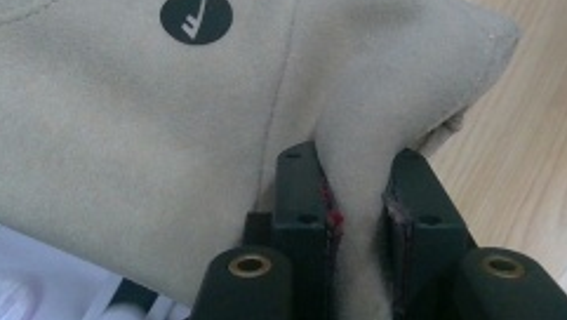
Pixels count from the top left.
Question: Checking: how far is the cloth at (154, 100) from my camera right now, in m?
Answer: 0.118

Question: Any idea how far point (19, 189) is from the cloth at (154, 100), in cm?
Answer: 3.4

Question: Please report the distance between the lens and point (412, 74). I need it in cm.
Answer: 10.7

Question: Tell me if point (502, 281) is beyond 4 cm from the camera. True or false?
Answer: True.

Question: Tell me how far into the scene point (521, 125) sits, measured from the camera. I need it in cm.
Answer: 23.4

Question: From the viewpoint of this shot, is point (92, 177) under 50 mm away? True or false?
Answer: False.

